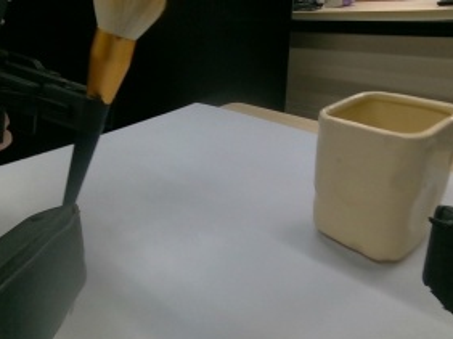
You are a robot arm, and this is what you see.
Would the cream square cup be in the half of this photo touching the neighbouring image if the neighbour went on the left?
no
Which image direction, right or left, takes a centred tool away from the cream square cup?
left
